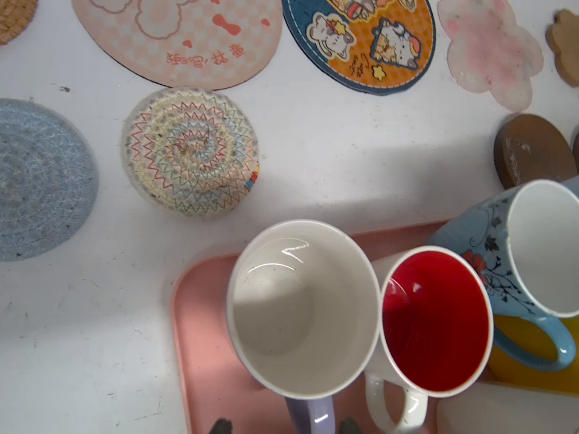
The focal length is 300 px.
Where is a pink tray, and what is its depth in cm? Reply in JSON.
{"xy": [223, 391], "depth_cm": 22.2}
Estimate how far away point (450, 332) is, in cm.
22.0
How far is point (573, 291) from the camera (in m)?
0.199
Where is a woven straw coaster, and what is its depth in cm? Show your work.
Pixel: (190, 151)
Opposite edges: (123, 149), (257, 155)
Size in pixels = √((257 − 123)² + (155 − 149)²) = 134 px
True size ≈ 10.5 cm
Depth = focal length × true size ÷ size in pixels = 300 × 10.5 ÷ 134 = 23.5 cm
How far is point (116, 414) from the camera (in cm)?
20.5
